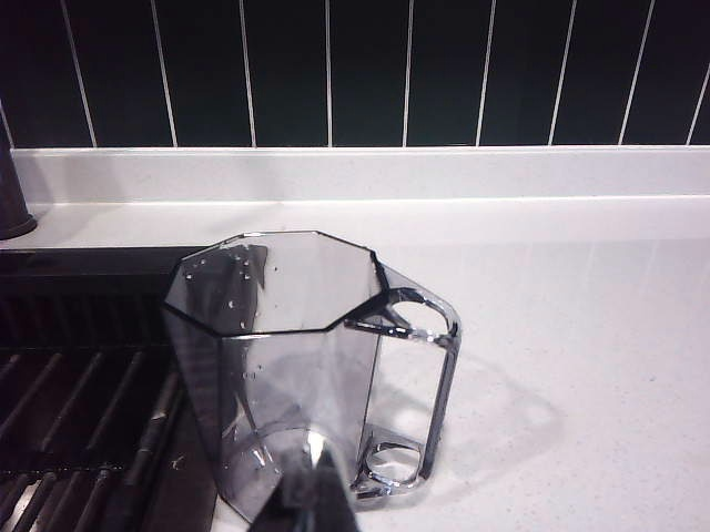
* **closest to lens, the spot at (39, 170) or the ribbed black rack near (77, 399):** ribbed black rack near (77, 399)
* **more distant of the spot at (411, 486) / the spot at (430, 49):** spot at (430, 49)
* **depth gap the spot at (452, 253) vs the spot at (469, 336) (inches):** 4
* **range to the spot at (363, 133) (inches):** 20
* **range to the spot at (568, 183) (inches):** 21
